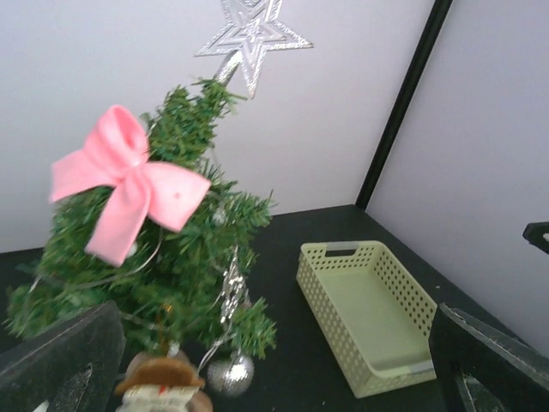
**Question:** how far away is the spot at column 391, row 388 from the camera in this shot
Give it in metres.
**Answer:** 0.536

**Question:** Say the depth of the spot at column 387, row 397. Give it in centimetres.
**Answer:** 53.1

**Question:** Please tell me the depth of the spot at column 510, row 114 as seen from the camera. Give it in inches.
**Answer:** 29.1

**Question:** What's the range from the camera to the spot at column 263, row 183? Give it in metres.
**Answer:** 0.879

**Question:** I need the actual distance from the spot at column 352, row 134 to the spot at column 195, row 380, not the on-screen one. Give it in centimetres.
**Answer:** 81.0

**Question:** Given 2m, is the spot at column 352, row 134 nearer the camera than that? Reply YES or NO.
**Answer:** YES.

